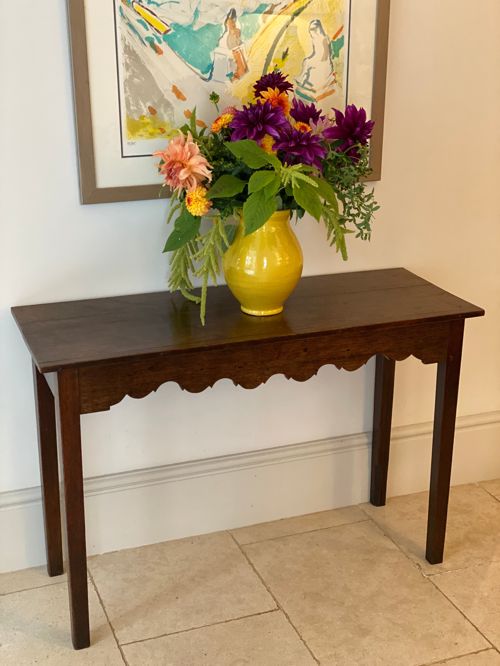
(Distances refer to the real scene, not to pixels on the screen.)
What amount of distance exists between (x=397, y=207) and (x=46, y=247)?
3.56ft

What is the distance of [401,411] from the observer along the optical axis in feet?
8.11

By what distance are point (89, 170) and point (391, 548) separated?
4.81 ft

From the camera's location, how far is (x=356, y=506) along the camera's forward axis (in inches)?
97.0

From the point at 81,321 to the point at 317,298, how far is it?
2.16 feet

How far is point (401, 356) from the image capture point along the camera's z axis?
1.89 metres

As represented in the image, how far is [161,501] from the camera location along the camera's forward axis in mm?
2217

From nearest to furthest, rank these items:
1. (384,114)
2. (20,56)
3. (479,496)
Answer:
(20,56), (384,114), (479,496)

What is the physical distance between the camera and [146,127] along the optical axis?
1.86m

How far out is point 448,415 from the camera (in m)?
2.04

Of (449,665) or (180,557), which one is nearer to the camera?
(449,665)

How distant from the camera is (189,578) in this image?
2080 mm

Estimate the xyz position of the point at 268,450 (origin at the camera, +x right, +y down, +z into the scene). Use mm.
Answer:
(60, 388, 2316)

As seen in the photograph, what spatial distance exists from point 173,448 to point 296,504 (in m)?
0.50

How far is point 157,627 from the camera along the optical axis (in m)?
1.89

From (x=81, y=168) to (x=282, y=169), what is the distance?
0.56 m

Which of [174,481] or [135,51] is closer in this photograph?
[135,51]

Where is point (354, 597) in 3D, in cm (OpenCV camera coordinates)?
(30, 76, 201)

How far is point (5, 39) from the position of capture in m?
1.71

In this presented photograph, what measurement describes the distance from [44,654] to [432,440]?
126 centimetres

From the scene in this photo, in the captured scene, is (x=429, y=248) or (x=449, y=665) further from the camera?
(x=429, y=248)

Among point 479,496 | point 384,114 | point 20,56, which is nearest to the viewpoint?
point 20,56

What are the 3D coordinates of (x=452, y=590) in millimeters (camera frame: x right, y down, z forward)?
(592, 752, 2047)
